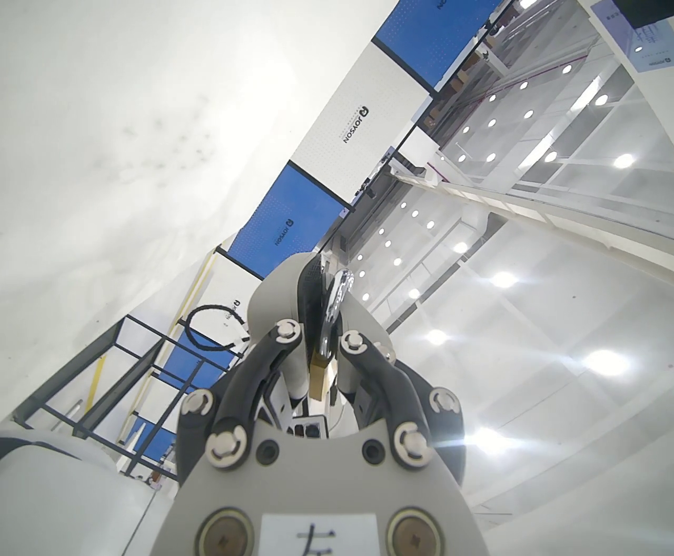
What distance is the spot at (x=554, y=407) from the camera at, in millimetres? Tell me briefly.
Looking through the camera, the spot at (x=554, y=407) is about 5332 millimetres away.

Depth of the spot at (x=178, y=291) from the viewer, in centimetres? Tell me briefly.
Measured from the camera, the spot at (x=178, y=291) is 303.0 centimetres away.

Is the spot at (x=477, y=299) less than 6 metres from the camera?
Nope

